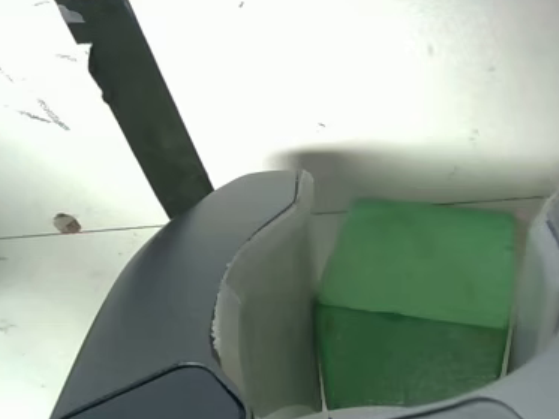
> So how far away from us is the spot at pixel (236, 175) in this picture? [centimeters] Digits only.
16.0
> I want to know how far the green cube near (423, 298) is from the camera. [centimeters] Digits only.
11.7
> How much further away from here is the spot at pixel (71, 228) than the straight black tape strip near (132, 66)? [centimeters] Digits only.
4.5
